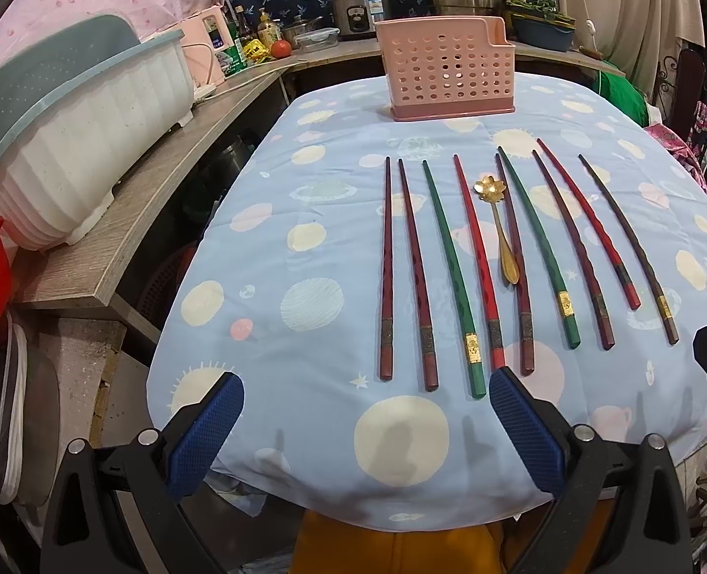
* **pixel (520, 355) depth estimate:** 15.9 centimeters.
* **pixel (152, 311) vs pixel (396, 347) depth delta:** 36.1 centimeters.
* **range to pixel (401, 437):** 15.0 centimeters.
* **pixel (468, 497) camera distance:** 12.1 centimeters.
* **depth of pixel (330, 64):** 70.9 centimeters.
